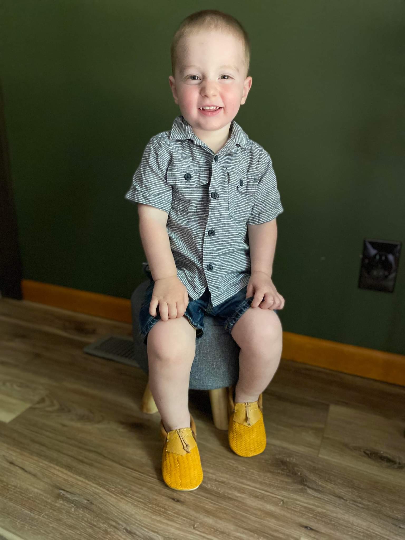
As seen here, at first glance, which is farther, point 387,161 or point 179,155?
point 387,161

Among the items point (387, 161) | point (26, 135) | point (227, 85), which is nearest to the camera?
point (227, 85)

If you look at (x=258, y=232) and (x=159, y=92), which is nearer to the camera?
(x=258, y=232)

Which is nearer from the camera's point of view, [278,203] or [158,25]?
[278,203]

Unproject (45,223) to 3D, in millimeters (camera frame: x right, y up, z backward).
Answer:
(-601, 177, -1664)

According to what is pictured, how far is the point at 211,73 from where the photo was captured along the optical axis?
868 millimetres

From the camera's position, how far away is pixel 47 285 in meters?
1.74

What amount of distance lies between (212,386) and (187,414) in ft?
0.31

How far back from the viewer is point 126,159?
1435 mm

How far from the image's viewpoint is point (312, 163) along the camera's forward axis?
121 centimetres

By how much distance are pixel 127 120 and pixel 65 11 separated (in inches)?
15.4

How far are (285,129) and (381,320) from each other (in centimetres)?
61

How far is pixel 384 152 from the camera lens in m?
1.13

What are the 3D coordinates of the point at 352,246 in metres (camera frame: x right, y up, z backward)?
(0.42, 0.07, -1.23)

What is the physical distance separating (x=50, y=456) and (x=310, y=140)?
1026 millimetres

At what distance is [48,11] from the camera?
1398mm

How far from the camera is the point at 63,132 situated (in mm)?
1515

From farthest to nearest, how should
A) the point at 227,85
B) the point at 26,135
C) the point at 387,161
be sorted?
the point at 26,135 > the point at 387,161 > the point at 227,85

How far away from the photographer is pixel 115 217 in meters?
1.52

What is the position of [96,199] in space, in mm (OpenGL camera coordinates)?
(-372, 247, -1531)

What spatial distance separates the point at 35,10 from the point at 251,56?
2.51 ft

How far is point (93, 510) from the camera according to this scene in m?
0.84

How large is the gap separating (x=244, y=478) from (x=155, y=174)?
68 centimetres
